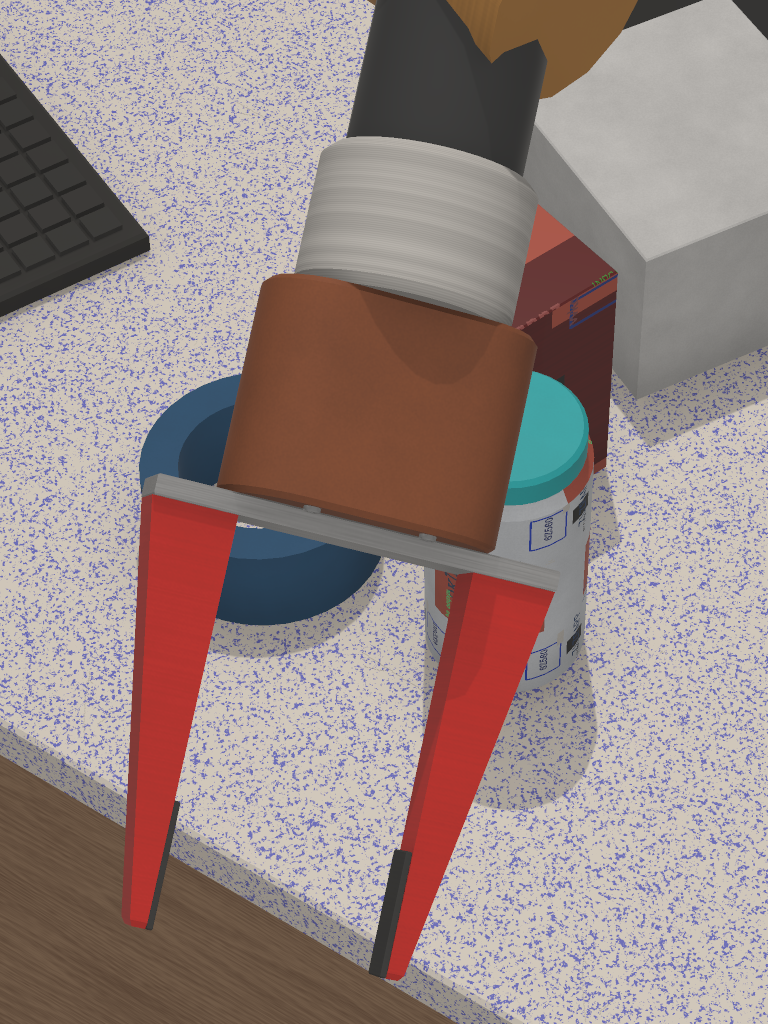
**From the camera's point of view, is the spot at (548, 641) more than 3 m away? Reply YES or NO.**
NO.

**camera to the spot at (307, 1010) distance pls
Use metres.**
1.92

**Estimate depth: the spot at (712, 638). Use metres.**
1.35

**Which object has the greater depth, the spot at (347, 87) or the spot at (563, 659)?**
spot at (347, 87)

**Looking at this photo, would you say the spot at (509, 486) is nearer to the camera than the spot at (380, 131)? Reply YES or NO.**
NO.

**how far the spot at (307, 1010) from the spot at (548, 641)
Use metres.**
0.68

